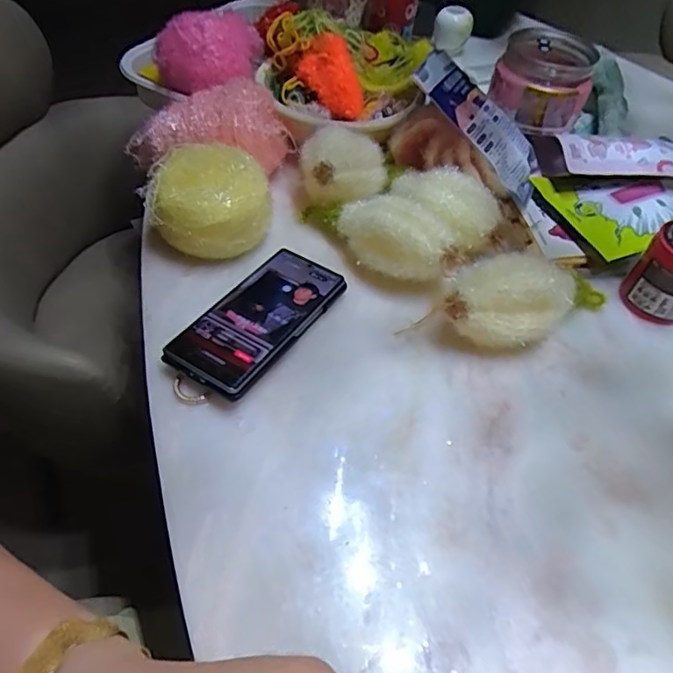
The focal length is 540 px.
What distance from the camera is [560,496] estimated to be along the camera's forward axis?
15.54 inches

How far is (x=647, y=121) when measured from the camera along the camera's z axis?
0.732 meters

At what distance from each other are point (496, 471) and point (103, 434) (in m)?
0.585

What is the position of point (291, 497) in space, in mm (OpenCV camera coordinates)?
(-32, 112, 377)

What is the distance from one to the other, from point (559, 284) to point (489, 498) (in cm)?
18.2

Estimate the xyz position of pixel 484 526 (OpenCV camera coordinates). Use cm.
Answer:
(10.2, 13.2, 37.6)

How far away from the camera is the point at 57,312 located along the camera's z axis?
90.1cm

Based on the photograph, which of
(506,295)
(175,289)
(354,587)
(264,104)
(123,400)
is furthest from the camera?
(123,400)

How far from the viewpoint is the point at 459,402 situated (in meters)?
0.441

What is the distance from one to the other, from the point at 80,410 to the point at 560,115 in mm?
725

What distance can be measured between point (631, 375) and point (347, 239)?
0.278 m

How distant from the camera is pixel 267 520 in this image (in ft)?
1.203

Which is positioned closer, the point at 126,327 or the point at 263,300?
the point at 263,300

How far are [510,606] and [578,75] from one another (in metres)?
0.544

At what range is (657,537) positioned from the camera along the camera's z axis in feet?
1.242

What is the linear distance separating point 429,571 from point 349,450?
0.325 feet

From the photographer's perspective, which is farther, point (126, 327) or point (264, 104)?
point (126, 327)

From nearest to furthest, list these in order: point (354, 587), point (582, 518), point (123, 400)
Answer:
point (354, 587)
point (582, 518)
point (123, 400)

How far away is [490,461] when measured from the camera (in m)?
0.409

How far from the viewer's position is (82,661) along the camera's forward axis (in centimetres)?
21.7

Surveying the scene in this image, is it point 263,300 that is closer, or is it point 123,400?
point 263,300

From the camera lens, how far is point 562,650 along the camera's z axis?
13.05 inches

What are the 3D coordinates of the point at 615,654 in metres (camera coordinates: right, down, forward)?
(0.170, 0.194, 0.332)
